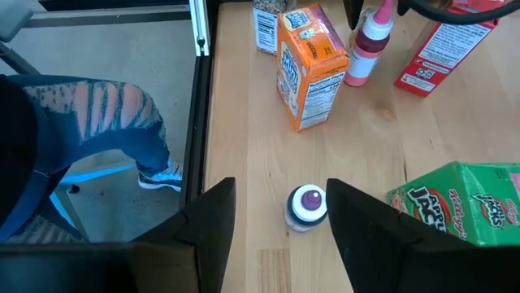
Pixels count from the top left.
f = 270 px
**Question:** If you stood behind the camera looking the way it points, which hand would be on the side of the green cereal box at column 463, row 198: left or right?
**Answer:** right

**Question:** From which side should air be blown at the green cereal box at column 463, row 198 to move it toward the photo's middle, right or left?
**Answer:** right

